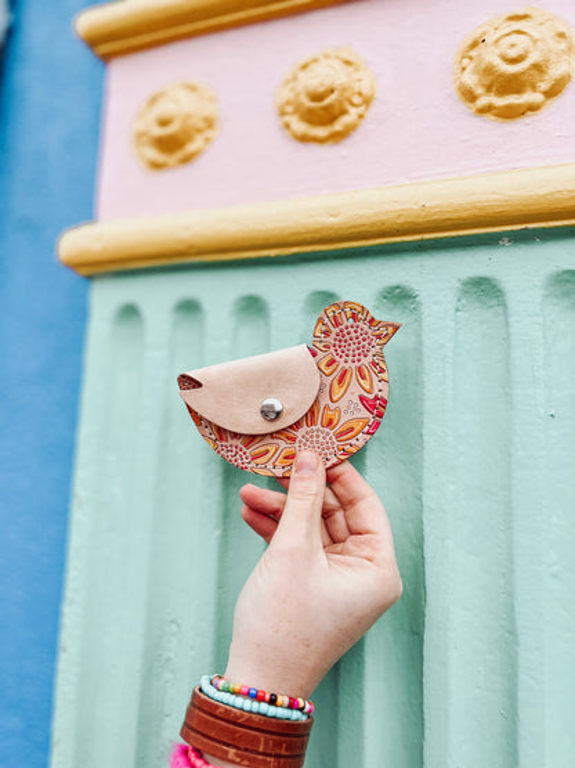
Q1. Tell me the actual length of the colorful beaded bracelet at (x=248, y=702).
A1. Looks like 4.9 cm.

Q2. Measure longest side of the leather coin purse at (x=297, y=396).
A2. I'd guess 11.0 cm.

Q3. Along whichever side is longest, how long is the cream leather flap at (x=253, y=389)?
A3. 6.8 cm, roughly.

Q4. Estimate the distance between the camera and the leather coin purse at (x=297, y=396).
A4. It's about 51.4 cm away.

